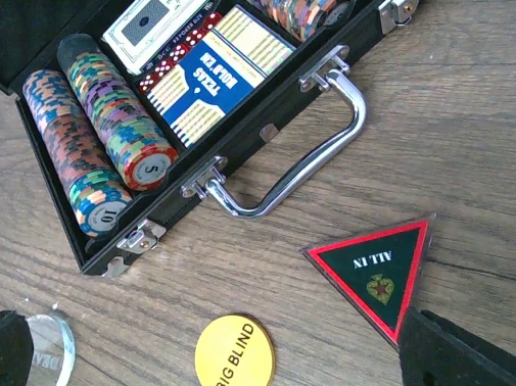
- the triangular marker side relative to gripper (left/right): Right
- distance from fingertips to the orange round button: 13.9 cm
- the triangular marker forward distance from tips along the gripper's pointing direction: 9.2 cm
